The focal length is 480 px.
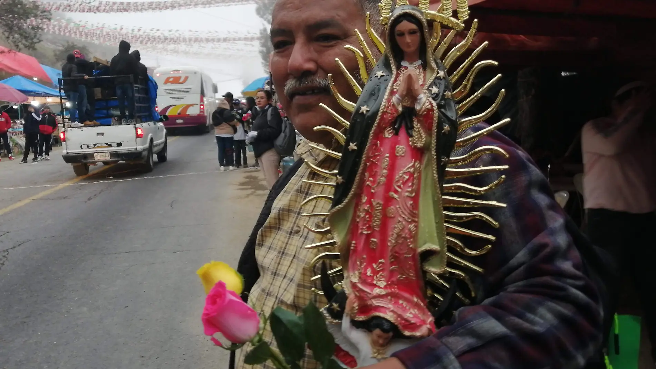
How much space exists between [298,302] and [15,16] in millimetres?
24807

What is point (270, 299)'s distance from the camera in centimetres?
135

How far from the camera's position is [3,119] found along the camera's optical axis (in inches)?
557

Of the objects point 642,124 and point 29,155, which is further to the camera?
point 29,155

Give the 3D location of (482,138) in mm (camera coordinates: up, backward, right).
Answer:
(92, -958, 305)

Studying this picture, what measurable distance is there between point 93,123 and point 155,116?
7.04 ft

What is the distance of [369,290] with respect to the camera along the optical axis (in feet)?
2.49

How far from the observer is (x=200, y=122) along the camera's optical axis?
815 inches

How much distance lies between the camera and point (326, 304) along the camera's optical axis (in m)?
1.14

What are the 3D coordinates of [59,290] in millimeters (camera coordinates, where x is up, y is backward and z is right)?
(-940, -4305, -2381)

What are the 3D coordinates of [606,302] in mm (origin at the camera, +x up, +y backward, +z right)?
(-225, -926, 531)

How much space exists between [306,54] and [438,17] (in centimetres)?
39

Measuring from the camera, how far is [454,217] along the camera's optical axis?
0.85 metres

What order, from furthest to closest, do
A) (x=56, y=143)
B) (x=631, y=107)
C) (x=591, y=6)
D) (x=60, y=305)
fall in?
(x=56, y=143) > (x=60, y=305) > (x=631, y=107) > (x=591, y=6)

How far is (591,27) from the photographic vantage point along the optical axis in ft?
9.76

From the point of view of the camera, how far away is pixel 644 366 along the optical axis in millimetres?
3111

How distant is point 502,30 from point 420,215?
268 centimetres

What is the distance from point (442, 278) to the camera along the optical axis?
2.93ft

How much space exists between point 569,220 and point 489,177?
173 millimetres

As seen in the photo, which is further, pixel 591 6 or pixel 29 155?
pixel 29 155

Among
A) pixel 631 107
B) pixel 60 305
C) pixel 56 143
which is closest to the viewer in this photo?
pixel 631 107

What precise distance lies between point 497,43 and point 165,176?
8.34 metres

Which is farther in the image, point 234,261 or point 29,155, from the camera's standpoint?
point 29,155
